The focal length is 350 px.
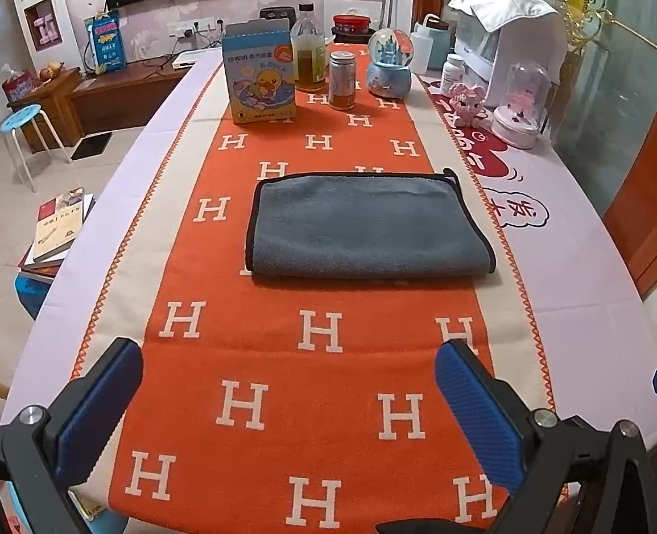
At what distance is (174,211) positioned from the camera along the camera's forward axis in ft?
1.512

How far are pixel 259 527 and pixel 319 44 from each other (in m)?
0.793

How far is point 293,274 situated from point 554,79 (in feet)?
2.408

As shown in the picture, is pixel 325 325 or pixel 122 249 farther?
pixel 122 249

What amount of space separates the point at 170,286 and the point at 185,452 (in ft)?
0.640

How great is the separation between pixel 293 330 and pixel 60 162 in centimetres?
237.7

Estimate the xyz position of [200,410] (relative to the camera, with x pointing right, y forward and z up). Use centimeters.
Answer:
(-11.8, 29.9, -13.9)

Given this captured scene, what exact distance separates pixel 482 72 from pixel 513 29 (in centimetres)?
14.1

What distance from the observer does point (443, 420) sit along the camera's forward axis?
305 mm

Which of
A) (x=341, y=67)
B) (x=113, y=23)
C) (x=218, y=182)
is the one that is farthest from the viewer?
(x=113, y=23)

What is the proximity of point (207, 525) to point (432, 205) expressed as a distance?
46.1 centimetres

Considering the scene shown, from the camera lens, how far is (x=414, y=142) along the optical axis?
1.935 feet

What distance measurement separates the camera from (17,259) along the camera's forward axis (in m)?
1.282

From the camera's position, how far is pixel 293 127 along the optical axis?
0.606m

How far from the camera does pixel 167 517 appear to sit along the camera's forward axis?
230mm

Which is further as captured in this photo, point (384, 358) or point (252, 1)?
point (252, 1)

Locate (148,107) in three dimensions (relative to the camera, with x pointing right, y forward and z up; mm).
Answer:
(-1159, 1892, 1037)

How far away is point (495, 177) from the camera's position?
544 millimetres

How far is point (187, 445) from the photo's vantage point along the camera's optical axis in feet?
0.907

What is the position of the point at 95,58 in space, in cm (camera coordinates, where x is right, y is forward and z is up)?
(-162.7, 174.8, 148.4)

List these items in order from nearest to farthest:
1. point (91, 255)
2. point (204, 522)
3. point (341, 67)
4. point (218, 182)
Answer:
point (204, 522), point (91, 255), point (218, 182), point (341, 67)

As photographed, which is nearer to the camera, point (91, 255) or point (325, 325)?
point (325, 325)

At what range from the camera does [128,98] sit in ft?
5.969
